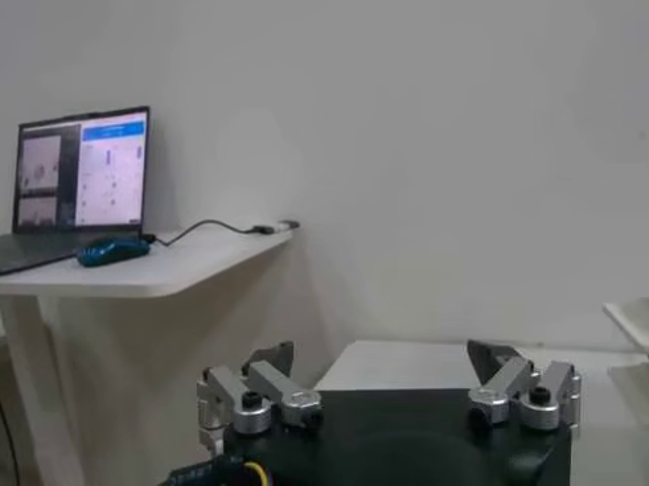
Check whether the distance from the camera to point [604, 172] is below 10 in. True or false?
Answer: False.
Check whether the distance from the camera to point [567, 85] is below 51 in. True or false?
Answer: True.
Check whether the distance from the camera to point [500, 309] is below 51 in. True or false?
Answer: True.
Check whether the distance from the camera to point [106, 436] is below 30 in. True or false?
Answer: False.
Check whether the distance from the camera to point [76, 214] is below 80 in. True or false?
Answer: True.
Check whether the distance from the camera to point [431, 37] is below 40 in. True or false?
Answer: True.
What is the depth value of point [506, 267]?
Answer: 26.4 in.
